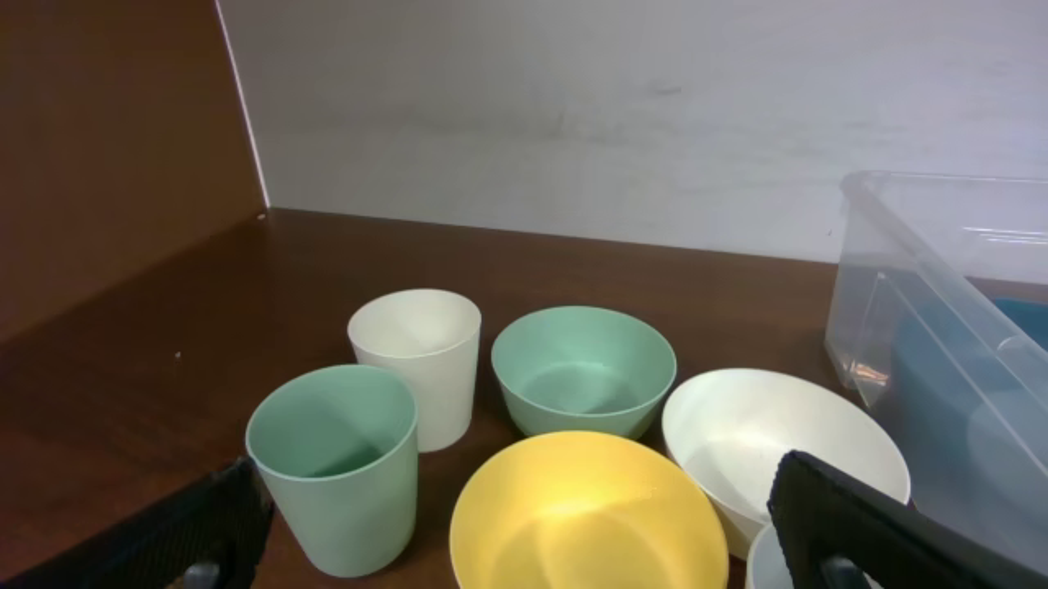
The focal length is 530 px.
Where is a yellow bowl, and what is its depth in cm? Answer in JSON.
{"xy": [583, 516], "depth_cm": 28.7}
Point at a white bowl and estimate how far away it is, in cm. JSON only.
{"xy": [744, 414], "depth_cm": 34.1}
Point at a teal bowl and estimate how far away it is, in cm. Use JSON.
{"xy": [583, 362], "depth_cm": 40.9}
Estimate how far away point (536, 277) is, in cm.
55.2
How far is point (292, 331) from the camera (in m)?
0.46
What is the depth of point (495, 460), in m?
0.27
